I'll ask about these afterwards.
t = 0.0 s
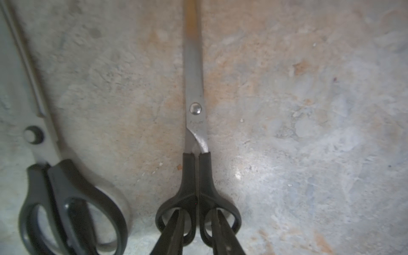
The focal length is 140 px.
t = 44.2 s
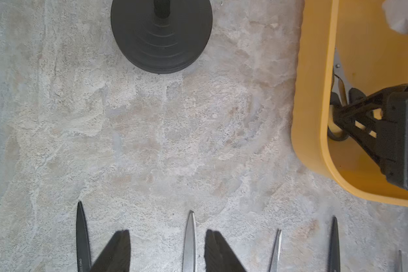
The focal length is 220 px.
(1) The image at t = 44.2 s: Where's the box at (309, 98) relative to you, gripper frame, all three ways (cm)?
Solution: Right by 12.9 centimeters, up by 0.4 centimeters and forward by 12.5 centimeters
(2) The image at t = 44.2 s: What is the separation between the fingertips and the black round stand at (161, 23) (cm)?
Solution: Approximately 18.6 centimeters
